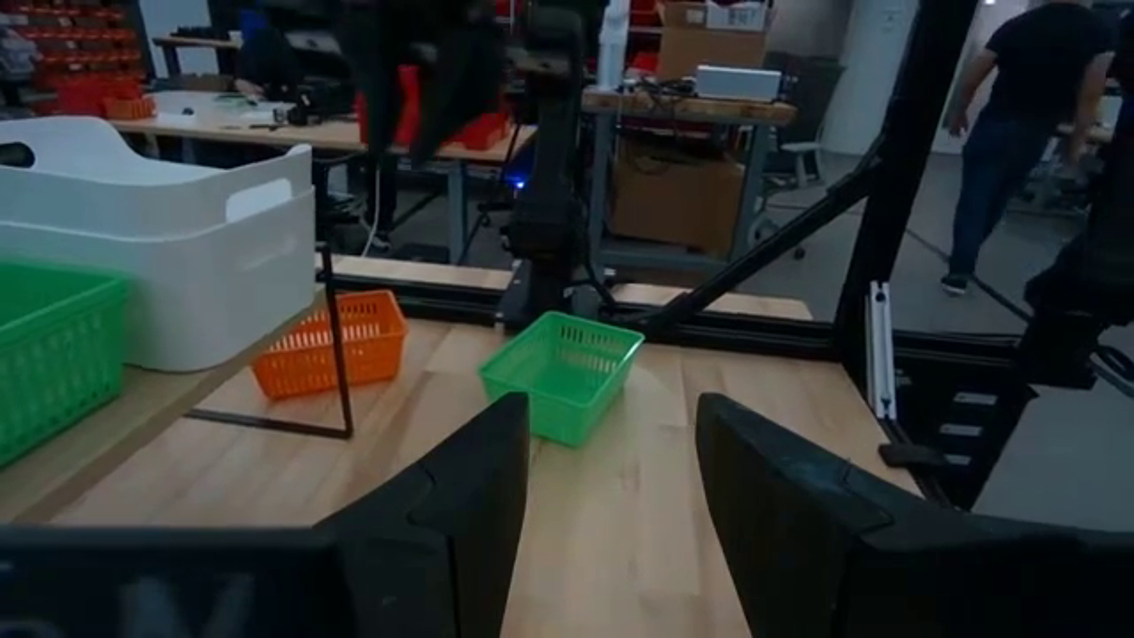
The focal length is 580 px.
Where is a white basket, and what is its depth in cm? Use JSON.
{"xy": [202, 231], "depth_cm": 30.8}
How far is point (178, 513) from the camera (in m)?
0.43
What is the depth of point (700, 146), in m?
2.64
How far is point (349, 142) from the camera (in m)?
2.21
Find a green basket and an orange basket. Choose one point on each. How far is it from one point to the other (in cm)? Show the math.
Green basket: at (68, 348), depth: about 26.2 cm
Orange basket: at (293, 369), depth: about 55.3 cm
Gap in the image plane: about 4.9 cm
Depth gap = 55.3 - 26.2 = 29.1 cm
Distance = sqrt(gap in the image plane^2 + depth gap^2) = sqrt(4.9^2 + 29.1^2) = 29.5 cm
